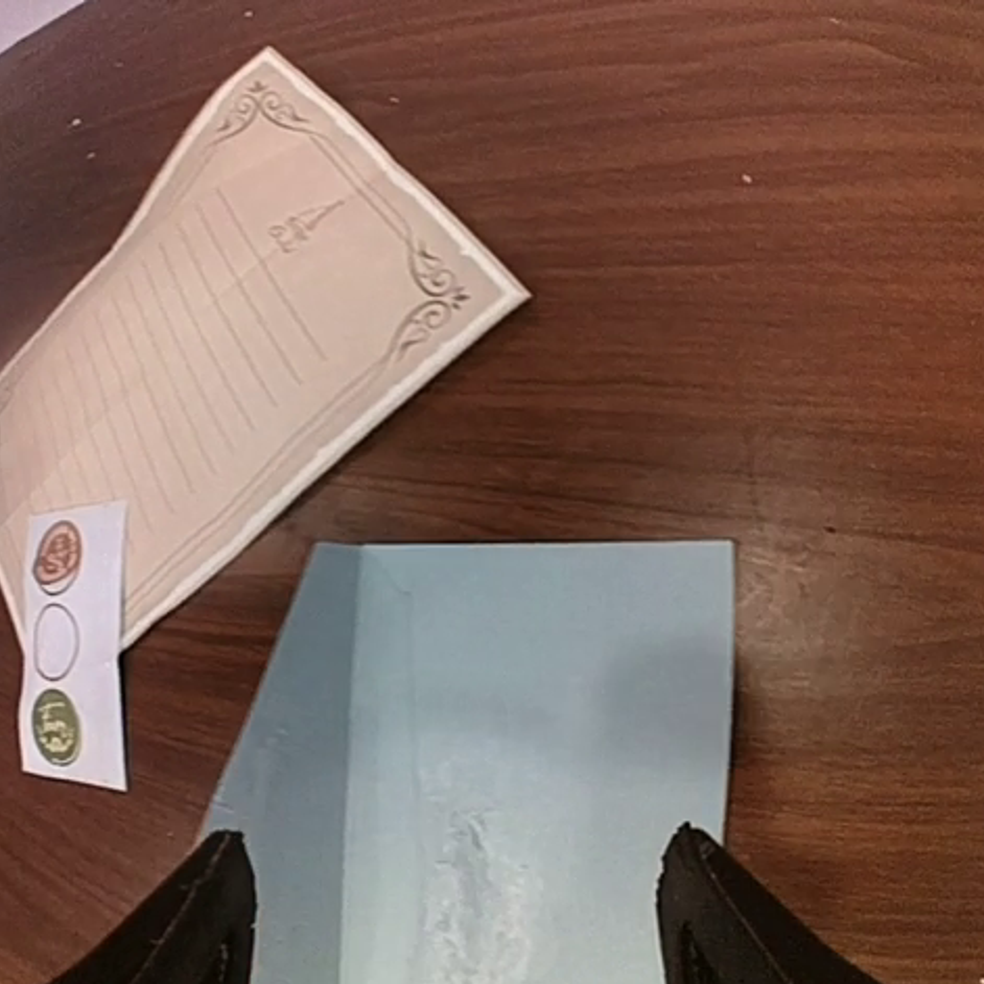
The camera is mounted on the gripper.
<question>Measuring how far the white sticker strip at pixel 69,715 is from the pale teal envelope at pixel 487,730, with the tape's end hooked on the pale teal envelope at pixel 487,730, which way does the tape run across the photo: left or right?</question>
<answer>left</answer>
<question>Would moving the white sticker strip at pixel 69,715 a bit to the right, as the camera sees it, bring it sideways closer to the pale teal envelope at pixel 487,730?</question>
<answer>yes</answer>
